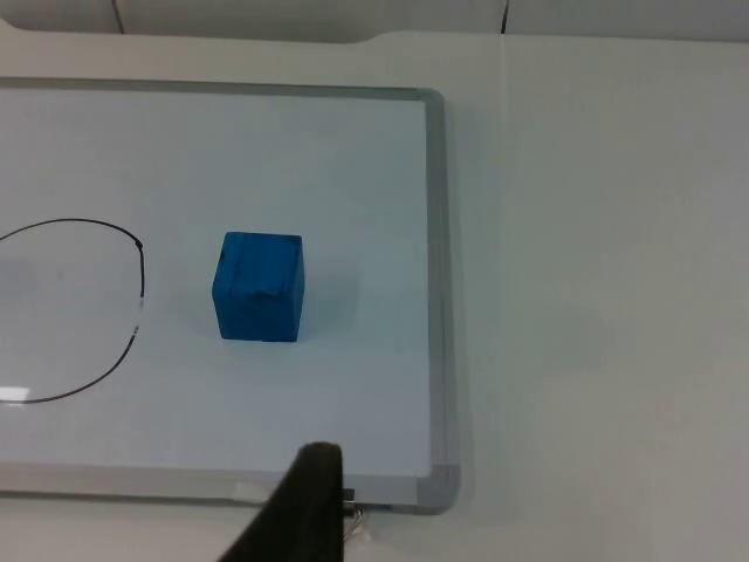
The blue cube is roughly 5.8 cm across.
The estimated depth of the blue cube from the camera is 42.7 cm.
